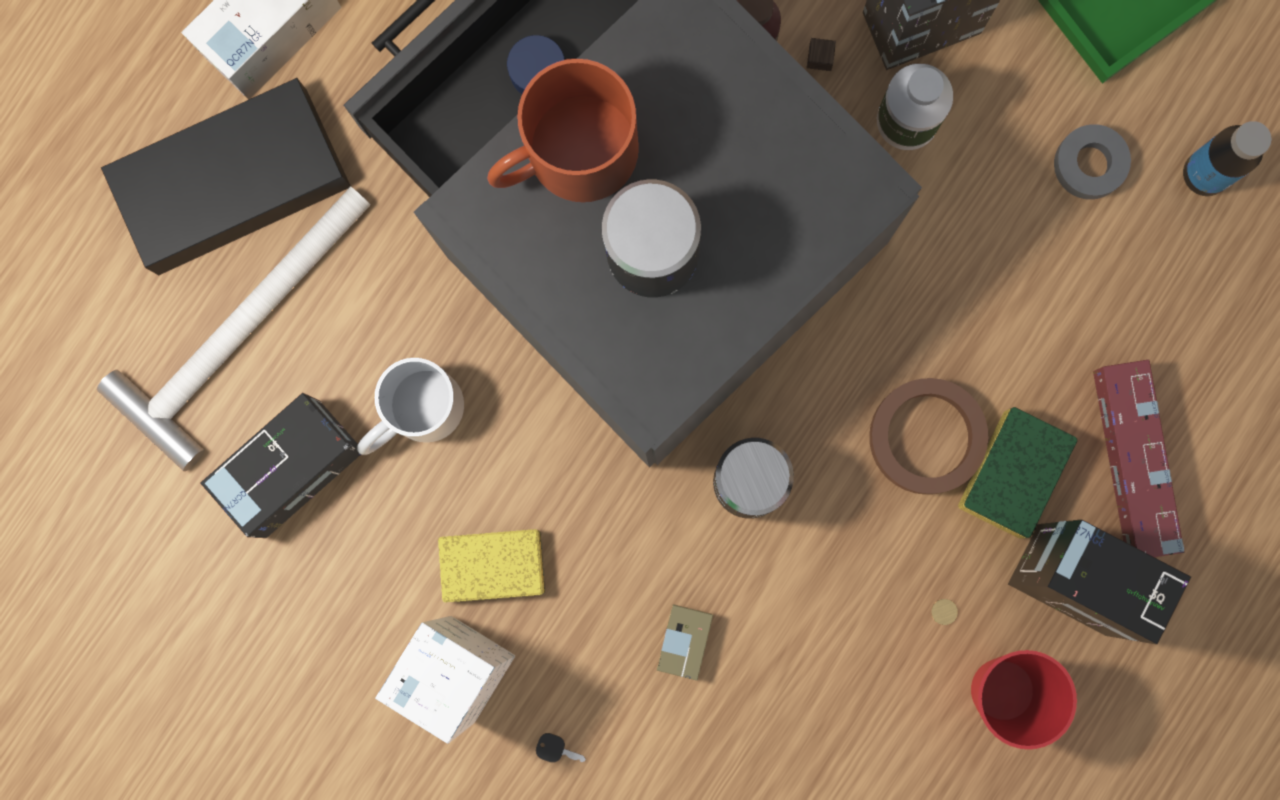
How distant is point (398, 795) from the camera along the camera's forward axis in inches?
63.91

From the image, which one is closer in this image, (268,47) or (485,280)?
(485,280)

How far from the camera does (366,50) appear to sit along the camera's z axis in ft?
5.534

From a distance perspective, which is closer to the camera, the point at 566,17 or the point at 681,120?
the point at 681,120

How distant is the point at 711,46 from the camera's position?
4.790 feet

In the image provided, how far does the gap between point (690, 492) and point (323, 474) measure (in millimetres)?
331

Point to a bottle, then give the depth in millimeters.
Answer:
(914, 106), 1566 millimeters

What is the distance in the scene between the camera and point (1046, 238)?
1.658m

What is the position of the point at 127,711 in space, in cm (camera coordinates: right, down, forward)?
(-46.6, 28.3, 163.5)

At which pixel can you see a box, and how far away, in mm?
(685, 642), 1604 mm

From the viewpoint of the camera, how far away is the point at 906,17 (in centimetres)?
152.0

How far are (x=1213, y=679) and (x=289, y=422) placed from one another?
2.811 ft

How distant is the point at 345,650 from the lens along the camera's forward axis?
1636 mm

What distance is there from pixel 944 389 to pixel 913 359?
46mm

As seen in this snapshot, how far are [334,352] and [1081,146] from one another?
2.335 ft

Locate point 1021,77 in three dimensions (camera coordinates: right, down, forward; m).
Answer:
(0.355, -0.300, 1.672)

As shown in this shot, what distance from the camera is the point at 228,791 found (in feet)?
5.337

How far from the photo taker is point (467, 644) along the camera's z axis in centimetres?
148.8
